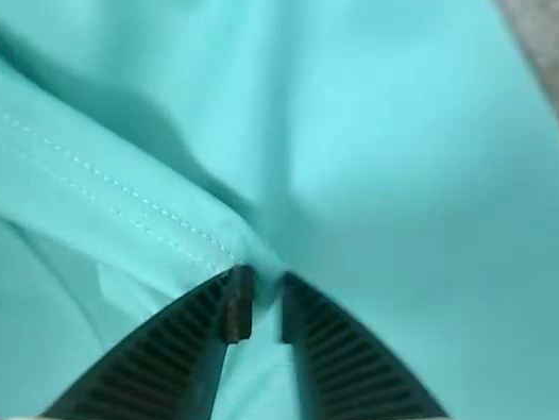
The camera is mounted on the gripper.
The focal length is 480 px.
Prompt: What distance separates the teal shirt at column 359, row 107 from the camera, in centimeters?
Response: 12.9

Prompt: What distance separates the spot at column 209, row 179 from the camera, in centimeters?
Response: 13.2

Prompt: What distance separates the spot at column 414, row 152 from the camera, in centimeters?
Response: 13.4

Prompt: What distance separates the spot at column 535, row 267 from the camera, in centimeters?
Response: 14.9

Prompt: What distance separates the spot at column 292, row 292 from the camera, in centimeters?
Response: 12.2

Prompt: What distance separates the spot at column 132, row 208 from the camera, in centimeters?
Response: 13.5

